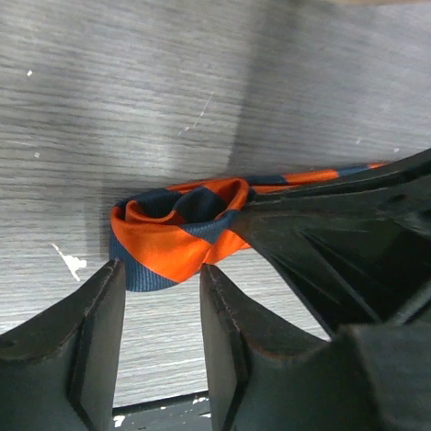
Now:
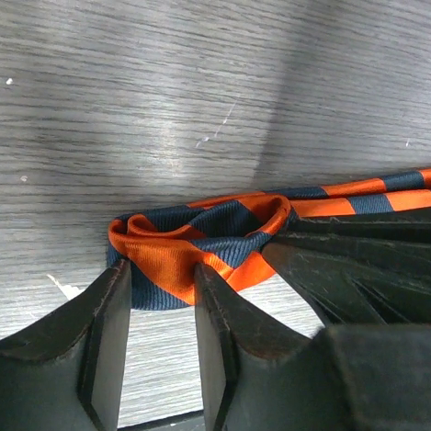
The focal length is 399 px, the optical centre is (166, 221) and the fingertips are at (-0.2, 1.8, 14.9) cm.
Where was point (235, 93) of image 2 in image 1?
[209, 91]
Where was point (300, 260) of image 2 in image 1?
[259, 222]
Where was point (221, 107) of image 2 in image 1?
[198, 102]
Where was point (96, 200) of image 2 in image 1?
[95, 178]
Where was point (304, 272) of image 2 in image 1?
[263, 233]
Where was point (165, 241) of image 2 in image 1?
[157, 226]
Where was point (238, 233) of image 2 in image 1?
[211, 214]
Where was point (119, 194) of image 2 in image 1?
[115, 173]
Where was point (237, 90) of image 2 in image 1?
[211, 88]
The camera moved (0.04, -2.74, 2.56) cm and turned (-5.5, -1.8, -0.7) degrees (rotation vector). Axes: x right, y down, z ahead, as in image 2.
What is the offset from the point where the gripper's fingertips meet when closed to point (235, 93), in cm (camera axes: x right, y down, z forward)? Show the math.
Match in image 1: (209, 91)
Lens distortion: small
Without the rotation = (209, 91) rotated by (5.5, 1.8, 0.7) degrees = (225, 47)
Parallax in y = 47 - 93 = -46 px
Pixels from centre = 47 - 221 = -174 px
Depth = (focal length × move down - pixels from centre × move ahead) / parallax = (399 × (-2.74) - (-174) × 2.56) / (-46) = (-1093.26 - (-445.44)) / (-46) = -647.82 / (-46) = 14.1 cm
Right of the camera = (x - centre x) × depth / focal length = (235 - 166) × 14.1 / 399 = 2.4 cm
Down from the camera = (y - centre y) × depth / focal length = (93 - 221) × 14.1 / 399 = -4.5 cm
Offset = (right, down, depth) - fingertips = (2.4, -4.5, 14.1) - (-0.2, 1.8, 14.9) = (2.6, -6.3, -0.8) cm
Between the fingers? no
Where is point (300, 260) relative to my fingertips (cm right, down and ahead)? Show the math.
Match in image 1: (259, 222)
Lens distortion: small
Without the rotation = (259, 222) rotated by (5.5, 1.8, 0.7) degrees = (273, 185)
Parallax in y = 185 - 260 = -75 px
Pixels from centre = 185 - 221 = -36 px
Depth = (focal length × move down - pixels from centre × move ahead) / parallax = (399 × (-2.74) - (-36) × 2.56) / (-75) = (-1093.26 - (-92.16)) / (-75) = -1001.1 / (-75) = 13.3 cm
Right of the camera = (x - centre x) × depth / focal length = (300 - 166) × 13.3 / 399 = 4.5 cm
Down from the camera = (y - centre y) × depth / focal length = (260 - 221) × 13.3 / 399 = 1.3 cm
Offset = (right, down, depth) - fingertips = (4.5, 1.3, 13.3) - (-0.2, 1.8, 14.9) = (4.7, -0.5, -1.6) cm
Between the fingers? maybe
